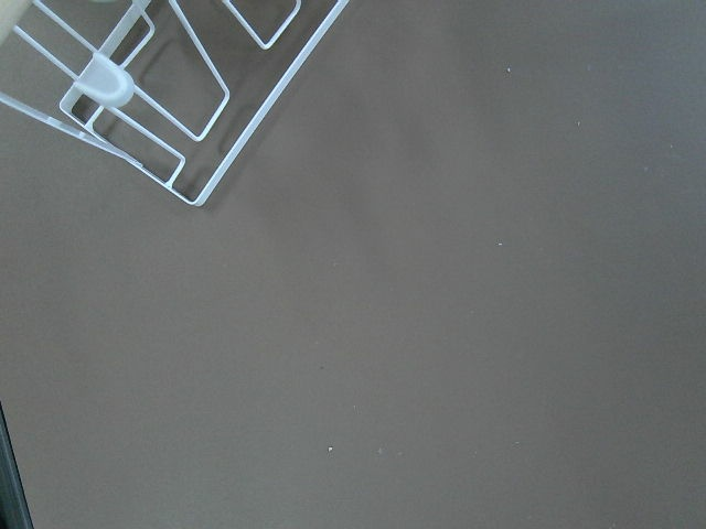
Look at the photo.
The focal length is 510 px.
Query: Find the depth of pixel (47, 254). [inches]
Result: I'd say 15.9 in.
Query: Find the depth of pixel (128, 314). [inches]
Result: I'd say 15.8 in.
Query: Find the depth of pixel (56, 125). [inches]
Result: I'd say 15.8 in.
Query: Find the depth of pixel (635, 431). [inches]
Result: I'd say 15.1 in.
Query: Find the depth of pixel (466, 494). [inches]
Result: I'd say 15.3 in.
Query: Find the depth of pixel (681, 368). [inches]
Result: I'd say 15.1 in.
